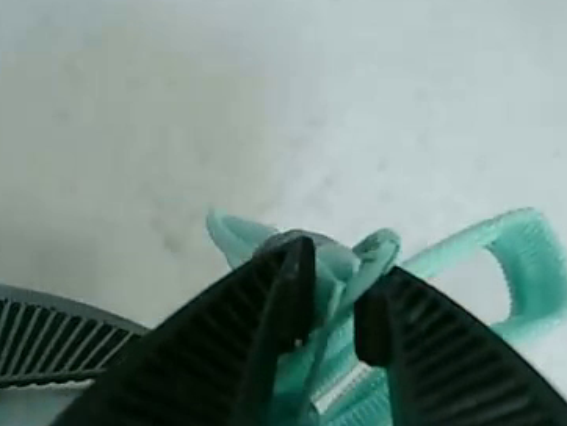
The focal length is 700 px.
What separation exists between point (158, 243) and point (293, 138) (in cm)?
7.8

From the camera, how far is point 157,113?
32.9cm

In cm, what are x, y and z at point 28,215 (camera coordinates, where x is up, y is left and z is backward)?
(0.0, 10.7, -31.6)

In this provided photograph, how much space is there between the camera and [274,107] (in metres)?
0.338

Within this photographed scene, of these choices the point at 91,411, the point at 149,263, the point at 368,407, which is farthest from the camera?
the point at 149,263

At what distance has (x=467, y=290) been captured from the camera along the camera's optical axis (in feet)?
1.099

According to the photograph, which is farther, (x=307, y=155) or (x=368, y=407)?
(x=307, y=155)

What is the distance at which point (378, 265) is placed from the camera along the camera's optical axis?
0.133 meters

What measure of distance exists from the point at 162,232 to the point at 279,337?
0.208 m

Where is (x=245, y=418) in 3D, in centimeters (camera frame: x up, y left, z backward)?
(-2.7, 0.5, -9.8)

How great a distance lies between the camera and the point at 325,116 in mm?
341

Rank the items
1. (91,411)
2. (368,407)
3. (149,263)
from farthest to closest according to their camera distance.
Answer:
1. (149,263)
2. (368,407)
3. (91,411)

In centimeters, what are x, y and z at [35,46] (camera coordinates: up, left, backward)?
(7.5, 11.0, -32.6)

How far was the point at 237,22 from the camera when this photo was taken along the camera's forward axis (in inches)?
13.42

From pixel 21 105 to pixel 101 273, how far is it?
8.2 centimetres

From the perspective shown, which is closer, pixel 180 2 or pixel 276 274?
pixel 276 274

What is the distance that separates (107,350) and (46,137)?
0.172 metres

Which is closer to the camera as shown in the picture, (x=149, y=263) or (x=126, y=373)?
(x=126, y=373)

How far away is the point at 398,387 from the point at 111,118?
10.09 inches

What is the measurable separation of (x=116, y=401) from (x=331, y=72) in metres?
0.269

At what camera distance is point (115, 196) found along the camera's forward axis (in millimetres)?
321

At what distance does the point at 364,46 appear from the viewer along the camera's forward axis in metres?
0.348

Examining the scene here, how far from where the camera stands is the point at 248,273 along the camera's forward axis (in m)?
0.127
